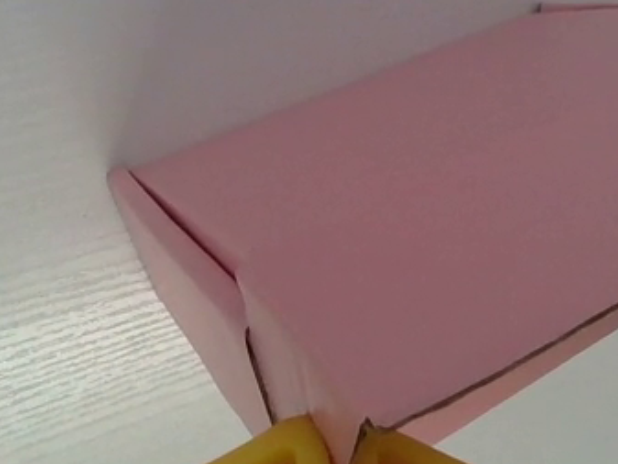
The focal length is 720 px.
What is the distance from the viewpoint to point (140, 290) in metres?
0.20

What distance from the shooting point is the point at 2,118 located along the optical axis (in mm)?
176

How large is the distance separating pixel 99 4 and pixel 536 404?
0.730 feet

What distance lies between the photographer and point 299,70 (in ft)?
0.69

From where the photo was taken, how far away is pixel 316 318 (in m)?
0.09

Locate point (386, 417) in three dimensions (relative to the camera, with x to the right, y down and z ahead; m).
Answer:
(0.008, 0.019, 0.075)

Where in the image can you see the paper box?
[523,176]

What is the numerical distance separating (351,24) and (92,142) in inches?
3.25

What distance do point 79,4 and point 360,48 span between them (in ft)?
0.27

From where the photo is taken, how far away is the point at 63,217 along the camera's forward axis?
0.617 ft

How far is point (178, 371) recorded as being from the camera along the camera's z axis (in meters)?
0.22

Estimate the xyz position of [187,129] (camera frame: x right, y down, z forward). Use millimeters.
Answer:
(-33, -28, 199)

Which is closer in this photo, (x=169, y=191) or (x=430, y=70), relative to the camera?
(x=169, y=191)

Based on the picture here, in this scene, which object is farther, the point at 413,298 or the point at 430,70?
the point at 430,70

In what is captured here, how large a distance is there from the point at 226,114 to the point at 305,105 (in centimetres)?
2.3

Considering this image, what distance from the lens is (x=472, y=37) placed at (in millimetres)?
228

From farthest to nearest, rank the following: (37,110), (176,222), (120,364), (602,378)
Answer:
1. (602,378)
2. (120,364)
3. (37,110)
4. (176,222)

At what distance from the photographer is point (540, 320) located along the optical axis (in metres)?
0.09
